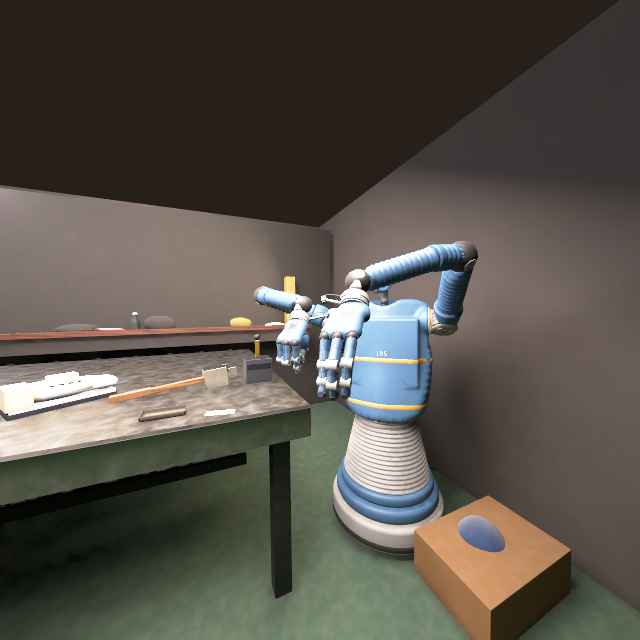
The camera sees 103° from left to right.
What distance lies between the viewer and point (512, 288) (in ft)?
4.34

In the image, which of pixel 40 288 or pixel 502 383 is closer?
pixel 502 383

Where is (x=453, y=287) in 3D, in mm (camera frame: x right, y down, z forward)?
(522, -127, 994)

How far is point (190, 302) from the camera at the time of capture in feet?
8.32

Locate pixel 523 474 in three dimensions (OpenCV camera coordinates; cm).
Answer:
(103.7, 78.8, 129.7)

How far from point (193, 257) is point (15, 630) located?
2382 mm

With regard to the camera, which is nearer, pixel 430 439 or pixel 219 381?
pixel 219 381

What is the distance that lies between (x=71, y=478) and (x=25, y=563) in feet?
3.49

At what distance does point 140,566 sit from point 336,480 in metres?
0.98

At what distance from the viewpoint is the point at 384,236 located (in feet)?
7.41

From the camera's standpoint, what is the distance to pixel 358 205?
2.63 m

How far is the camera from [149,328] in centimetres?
227.2

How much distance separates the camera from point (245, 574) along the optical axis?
110.4 centimetres

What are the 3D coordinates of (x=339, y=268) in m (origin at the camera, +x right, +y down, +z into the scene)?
(0.233, -0.615, 3.036)

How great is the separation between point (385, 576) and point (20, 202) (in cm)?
348.2

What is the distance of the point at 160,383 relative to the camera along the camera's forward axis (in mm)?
1291

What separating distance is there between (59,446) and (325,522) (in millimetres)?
1251

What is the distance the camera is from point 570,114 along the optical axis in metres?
1.10

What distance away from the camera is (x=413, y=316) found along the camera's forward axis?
129.8 cm

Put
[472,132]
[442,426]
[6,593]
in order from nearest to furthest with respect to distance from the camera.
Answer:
[6,593] < [472,132] < [442,426]

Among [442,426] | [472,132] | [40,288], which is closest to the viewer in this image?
[472,132]

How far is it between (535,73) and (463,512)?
210.9 cm
